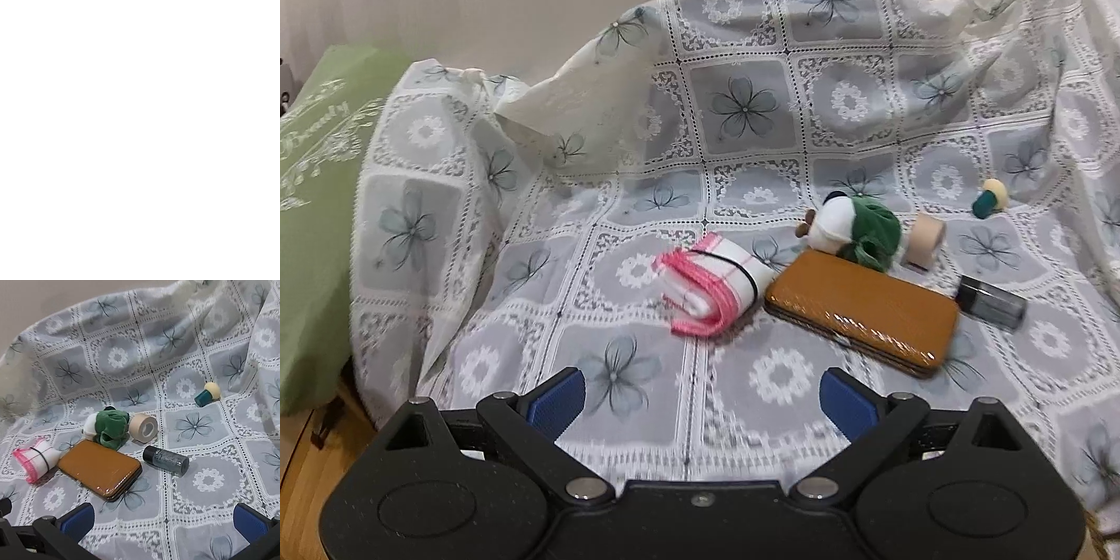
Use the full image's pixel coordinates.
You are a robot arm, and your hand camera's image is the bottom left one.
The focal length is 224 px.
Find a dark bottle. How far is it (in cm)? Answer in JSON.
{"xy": [166, 460], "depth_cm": 32.2}
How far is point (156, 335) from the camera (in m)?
0.433
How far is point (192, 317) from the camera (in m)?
0.408
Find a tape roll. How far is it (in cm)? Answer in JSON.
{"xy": [144, 427], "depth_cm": 38.1}
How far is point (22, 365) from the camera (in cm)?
43.4
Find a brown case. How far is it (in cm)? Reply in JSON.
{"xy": [100, 470], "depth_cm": 33.2}
